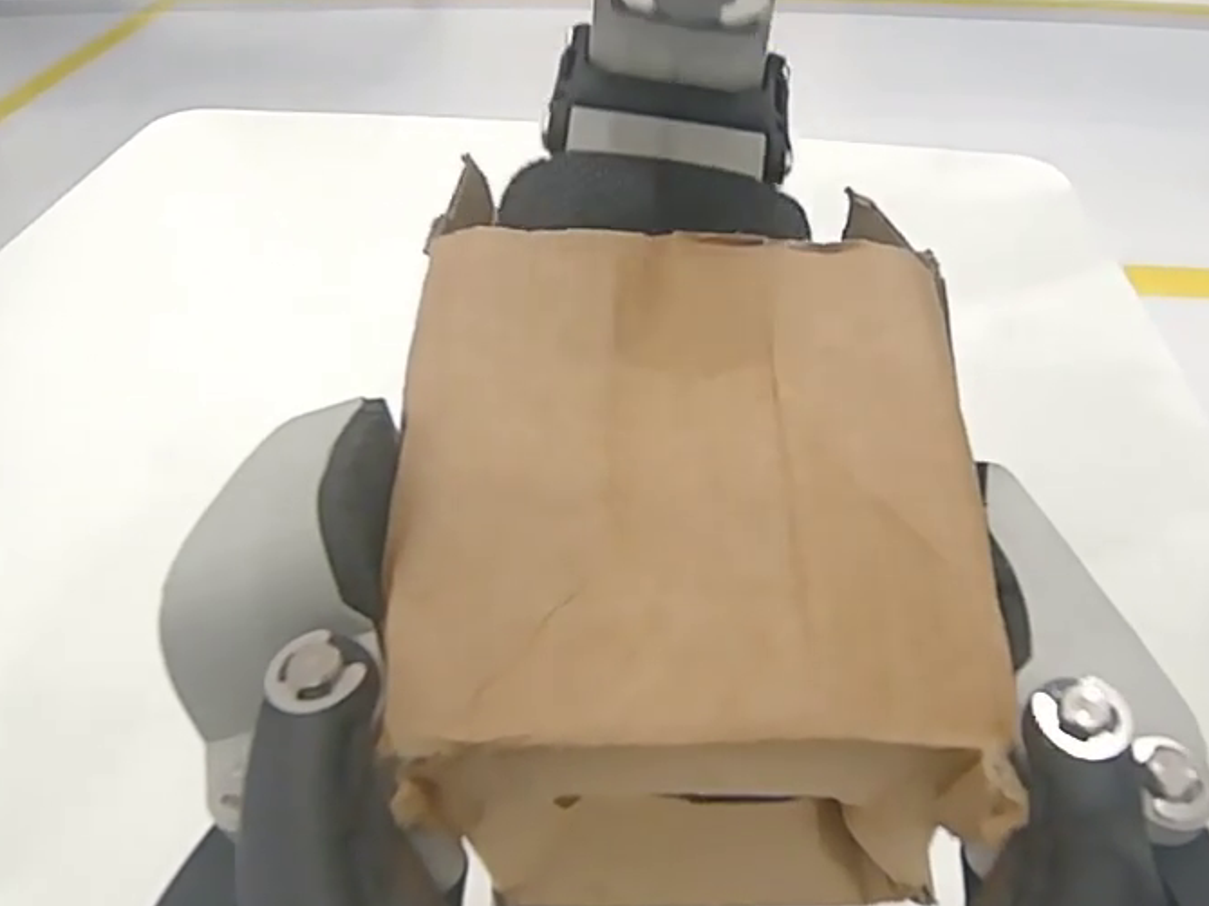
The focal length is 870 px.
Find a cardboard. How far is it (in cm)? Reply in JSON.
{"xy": [694, 628], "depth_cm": 9.0}
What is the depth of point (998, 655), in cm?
9.0
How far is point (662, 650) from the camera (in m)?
0.089
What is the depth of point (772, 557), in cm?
9.6
